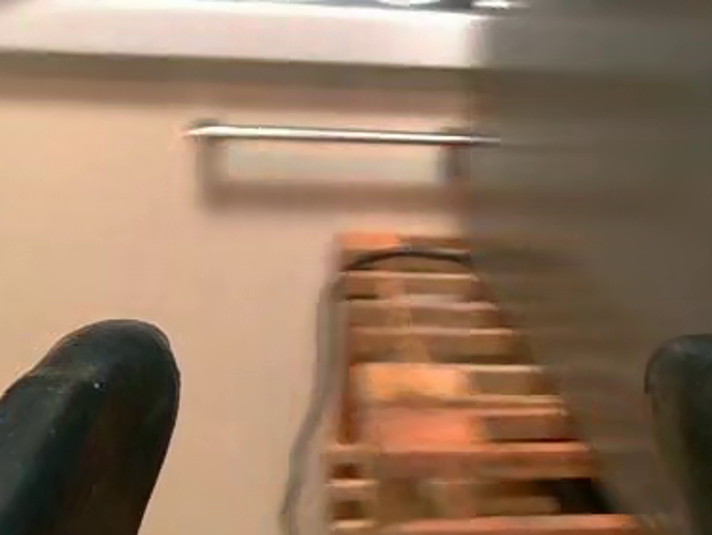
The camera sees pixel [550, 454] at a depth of 33.1 centimeters.
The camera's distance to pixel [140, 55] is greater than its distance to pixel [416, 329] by 7.5 centimeters.
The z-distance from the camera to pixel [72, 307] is 59.9 centimeters.
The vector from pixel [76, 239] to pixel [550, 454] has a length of 39.8 centimeters.
